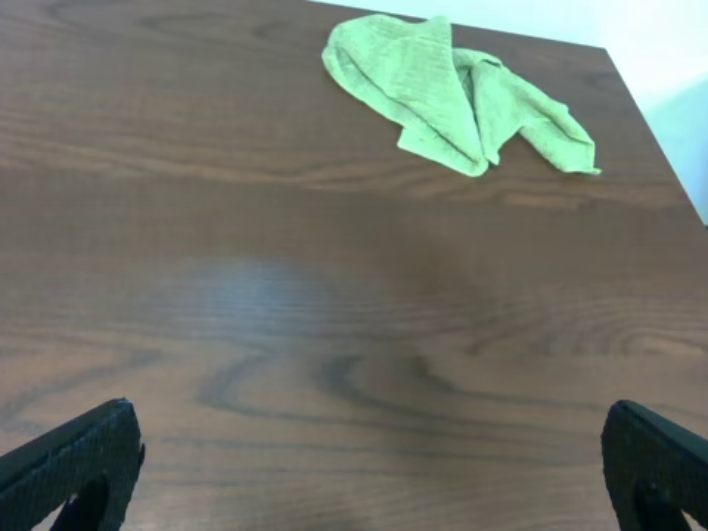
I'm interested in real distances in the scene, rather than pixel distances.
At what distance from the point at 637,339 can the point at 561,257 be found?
11.0cm

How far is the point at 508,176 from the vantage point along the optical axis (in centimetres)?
55.9

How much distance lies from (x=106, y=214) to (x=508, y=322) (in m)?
0.383

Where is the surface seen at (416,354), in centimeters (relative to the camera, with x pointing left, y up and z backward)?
(-5.5, -7.8, -41.8)

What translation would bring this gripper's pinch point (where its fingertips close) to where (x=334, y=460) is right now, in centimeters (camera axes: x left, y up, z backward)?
(1.7, -11.3, -26.5)

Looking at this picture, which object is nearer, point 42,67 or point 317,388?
point 317,388

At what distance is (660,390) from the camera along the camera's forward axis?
445 mm

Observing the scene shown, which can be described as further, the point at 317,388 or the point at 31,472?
the point at 317,388

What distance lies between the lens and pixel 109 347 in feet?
1.224

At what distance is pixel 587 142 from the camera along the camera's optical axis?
586 millimetres

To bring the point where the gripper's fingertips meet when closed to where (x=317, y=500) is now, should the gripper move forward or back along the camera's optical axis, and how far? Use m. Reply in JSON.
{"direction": "forward", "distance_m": 0.249}

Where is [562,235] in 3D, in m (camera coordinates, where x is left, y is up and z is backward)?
(-0.232, 0.034, -0.526)

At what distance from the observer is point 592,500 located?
14.96 inches

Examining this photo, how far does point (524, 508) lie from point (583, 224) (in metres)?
0.320

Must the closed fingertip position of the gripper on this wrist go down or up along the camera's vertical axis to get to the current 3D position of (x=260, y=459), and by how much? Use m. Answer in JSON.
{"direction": "down", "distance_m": 0.108}

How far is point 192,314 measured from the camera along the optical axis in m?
0.399

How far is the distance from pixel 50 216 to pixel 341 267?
0.852 feet

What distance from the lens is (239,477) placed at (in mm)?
343

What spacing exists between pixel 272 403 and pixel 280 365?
32 mm

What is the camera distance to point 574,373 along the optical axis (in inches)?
17.23

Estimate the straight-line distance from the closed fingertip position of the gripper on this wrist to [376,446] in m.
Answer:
0.297

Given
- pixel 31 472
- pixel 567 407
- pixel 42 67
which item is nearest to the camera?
pixel 31 472

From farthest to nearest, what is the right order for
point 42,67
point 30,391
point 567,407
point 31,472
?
point 42,67, point 567,407, point 30,391, point 31,472

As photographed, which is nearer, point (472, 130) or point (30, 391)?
point (30, 391)

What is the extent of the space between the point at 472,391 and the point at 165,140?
38.5 cm

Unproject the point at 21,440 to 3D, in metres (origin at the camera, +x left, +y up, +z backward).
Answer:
(0.228, -0.120, -0.330)

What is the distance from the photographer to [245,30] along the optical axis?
0.611 m
